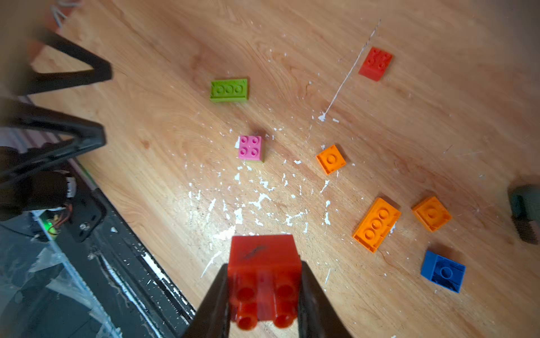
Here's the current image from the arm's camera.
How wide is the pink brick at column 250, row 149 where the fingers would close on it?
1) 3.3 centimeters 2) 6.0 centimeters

1

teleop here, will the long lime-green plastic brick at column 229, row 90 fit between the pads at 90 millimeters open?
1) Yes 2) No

1

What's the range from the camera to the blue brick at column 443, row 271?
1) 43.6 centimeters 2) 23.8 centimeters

2

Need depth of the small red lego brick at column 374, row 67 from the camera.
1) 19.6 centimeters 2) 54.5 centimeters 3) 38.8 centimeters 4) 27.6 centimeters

4

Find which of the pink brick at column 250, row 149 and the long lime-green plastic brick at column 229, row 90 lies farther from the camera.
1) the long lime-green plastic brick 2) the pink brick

1

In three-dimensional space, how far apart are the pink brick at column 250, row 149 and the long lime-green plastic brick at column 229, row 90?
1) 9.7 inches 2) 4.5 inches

2

